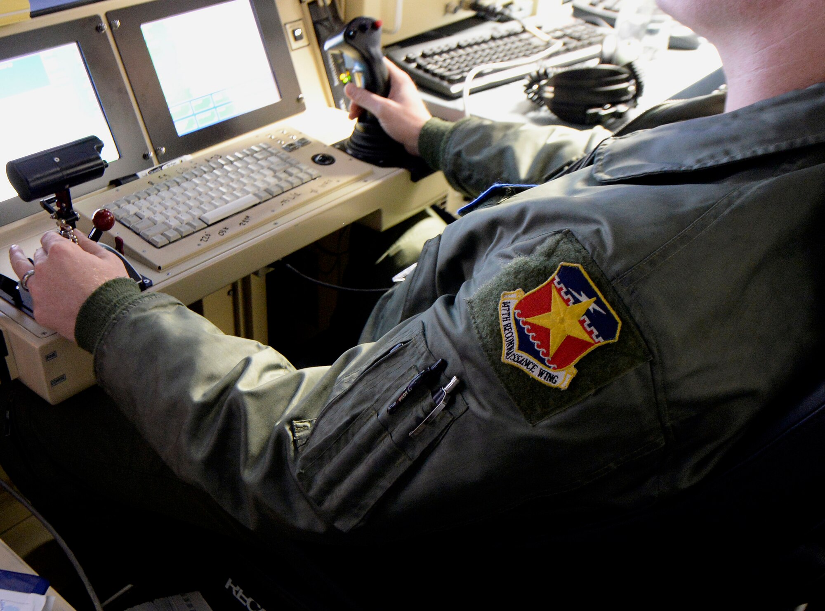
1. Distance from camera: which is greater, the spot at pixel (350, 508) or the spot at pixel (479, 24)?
spot at pixel (479, 24)
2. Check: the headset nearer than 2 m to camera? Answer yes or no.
yes
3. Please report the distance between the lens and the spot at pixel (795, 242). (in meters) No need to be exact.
0.93
